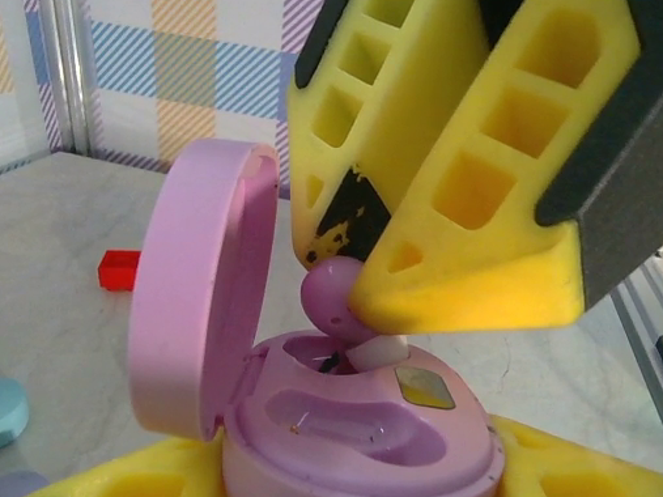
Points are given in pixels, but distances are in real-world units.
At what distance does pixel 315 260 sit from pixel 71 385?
1.034 feet

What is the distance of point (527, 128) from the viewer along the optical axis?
7.3 cm

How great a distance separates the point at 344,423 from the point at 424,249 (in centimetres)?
2.8

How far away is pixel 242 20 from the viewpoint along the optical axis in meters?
0.647

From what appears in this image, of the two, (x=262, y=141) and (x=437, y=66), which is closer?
(x=437, y=66)

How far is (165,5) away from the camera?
664mm

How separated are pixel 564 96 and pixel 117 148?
2.622 ft

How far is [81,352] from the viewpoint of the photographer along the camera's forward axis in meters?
0.376

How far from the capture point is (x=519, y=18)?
0.232 ft

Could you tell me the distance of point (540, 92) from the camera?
6.8 centimetres

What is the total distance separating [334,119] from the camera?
0.102 m

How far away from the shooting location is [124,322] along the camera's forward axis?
1.348 feet

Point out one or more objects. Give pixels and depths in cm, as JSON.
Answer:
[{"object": "charging case", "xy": [353, 451], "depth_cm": 6.2}]

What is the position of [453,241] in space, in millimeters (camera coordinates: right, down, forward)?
(18, -1, 74)

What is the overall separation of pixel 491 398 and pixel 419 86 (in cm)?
33.1

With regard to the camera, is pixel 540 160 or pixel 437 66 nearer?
pixel 540 160

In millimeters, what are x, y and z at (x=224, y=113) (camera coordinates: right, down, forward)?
(-145, -184, 709)

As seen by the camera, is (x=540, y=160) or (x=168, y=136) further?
(x=168, y=136)
